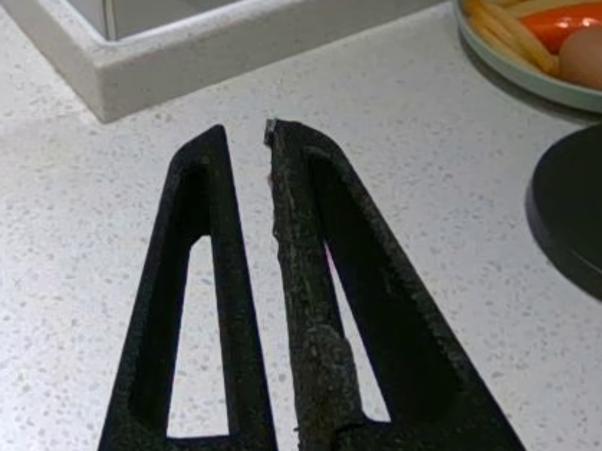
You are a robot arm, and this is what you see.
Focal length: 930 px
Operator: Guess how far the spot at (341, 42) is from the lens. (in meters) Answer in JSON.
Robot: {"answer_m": 0.605}
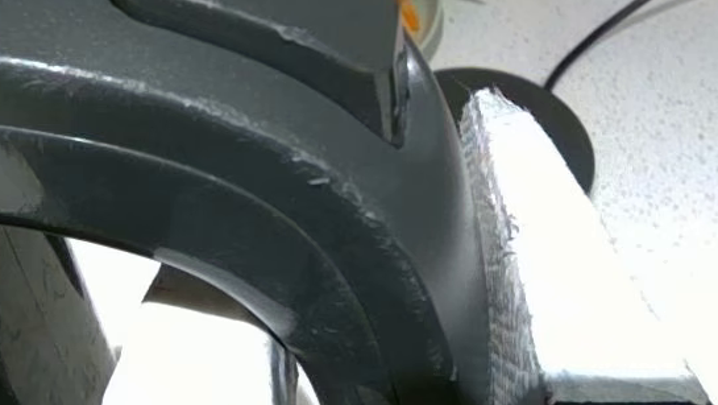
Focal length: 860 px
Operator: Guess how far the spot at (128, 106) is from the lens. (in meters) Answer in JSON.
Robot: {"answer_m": 0.072}
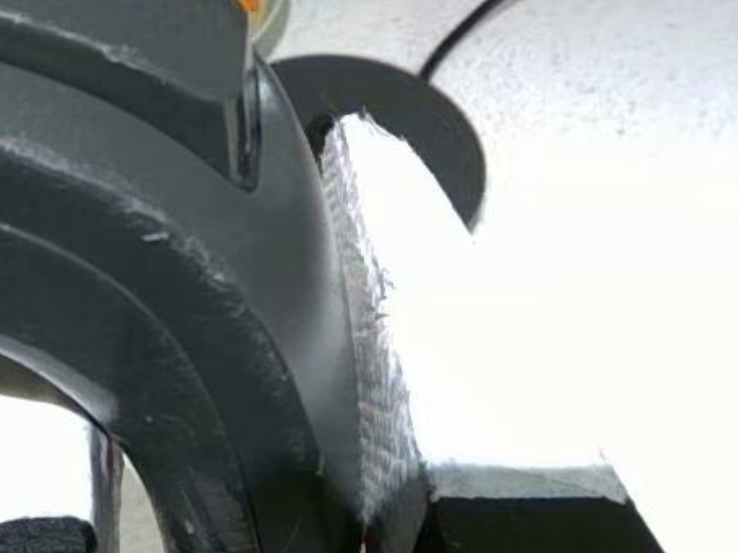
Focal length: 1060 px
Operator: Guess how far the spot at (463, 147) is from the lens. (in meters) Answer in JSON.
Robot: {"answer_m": 0.532}
